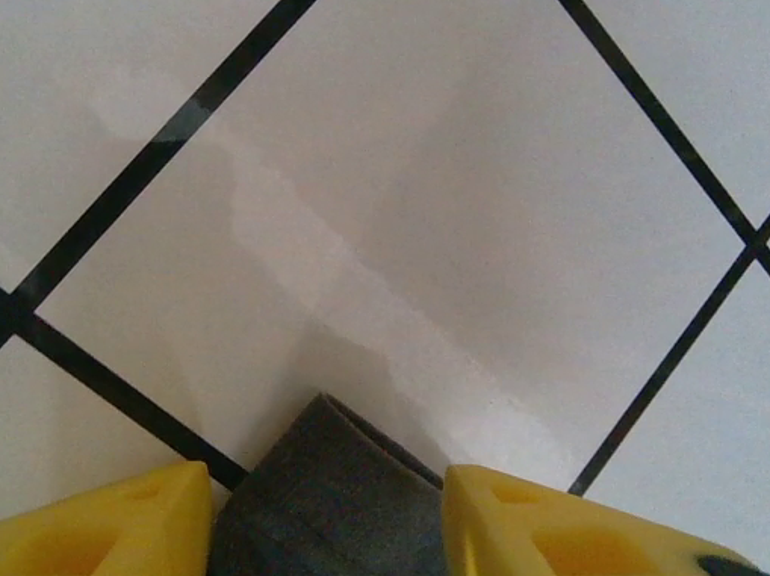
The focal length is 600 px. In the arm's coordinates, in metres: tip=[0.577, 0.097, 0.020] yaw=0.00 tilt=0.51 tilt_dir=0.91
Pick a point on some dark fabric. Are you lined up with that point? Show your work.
Dark fabric: at (329, 573)
Spot straight below the gripper: (324, 489)
Gap right in the picture ≈ 0.000 m
Gap up in the picture ≈ -0.014 m
Picture right, in the arm's axes = (cos(yaw), sin(yaw)) = (cos(0.00), sin(0.00)) = (1.000, 0.000)
Picture up, in the arm's axes = (-sin(yaw), cos(yaw)) = (0.000, 1.000)
Move = gap right × picture right + gap up × picture up = 0.000 × (1.000, 0.000) + (-0.014) × (0.000, 1.000) = (0.000, -0.014) m
New position = tip + move = (0.577, 0.097) + (0.000, -0.014) = (0.577, 0.083) m
Distance to move = √(0.000² + (-0.014)²) = 0.014 m
Lined up (within 0.02 m)? 0.014 < 0.02, so yes
